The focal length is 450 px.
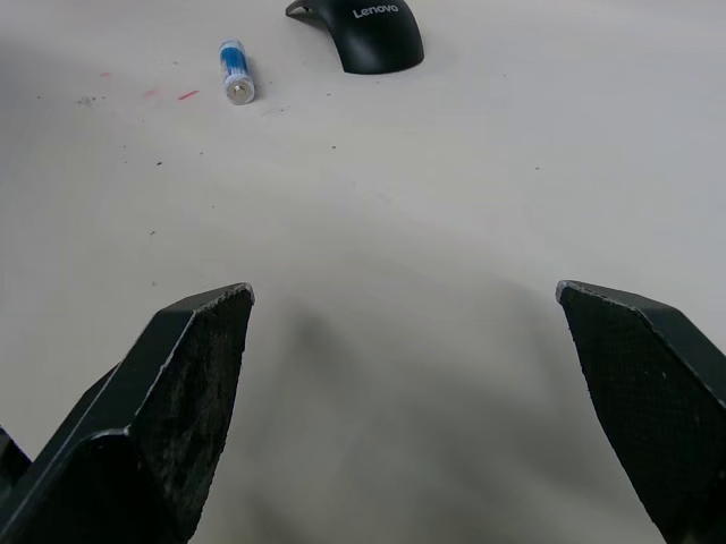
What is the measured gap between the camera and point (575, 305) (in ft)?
0.307

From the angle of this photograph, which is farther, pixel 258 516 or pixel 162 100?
pixel 162 100

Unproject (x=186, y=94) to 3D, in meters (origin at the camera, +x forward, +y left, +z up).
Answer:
(0.219, 0.088, 0.085)

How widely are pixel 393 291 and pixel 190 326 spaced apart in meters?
0.069

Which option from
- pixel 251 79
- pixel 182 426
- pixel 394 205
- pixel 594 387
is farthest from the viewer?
pixel 251 79

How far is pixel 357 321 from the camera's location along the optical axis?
123 millimetres

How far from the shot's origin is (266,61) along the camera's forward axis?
247mm

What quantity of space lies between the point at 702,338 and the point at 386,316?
0.242ft

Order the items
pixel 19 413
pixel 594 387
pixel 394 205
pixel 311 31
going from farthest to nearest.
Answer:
pixel 311 31, pixel 394 205, pixel 19 413, pixel 594 387

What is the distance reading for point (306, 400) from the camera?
0.348 ft

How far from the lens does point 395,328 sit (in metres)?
0.123

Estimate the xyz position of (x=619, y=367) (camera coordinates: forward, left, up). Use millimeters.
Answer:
(78, -45, -18)

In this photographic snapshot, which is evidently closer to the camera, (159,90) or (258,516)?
(258,516)

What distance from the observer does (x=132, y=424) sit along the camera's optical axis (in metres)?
0.054

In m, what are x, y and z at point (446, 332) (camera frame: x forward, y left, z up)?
(0.120, -0.022, -0.018)

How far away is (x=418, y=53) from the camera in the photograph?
240 mm

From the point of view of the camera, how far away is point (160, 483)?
58mm

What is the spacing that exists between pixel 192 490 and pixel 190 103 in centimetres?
19.2

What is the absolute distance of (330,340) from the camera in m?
0.119

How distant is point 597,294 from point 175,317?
0.078 metres

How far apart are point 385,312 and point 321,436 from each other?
3.9 cm

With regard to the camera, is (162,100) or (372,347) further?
(162,100)

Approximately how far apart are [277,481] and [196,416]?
1.31 inches
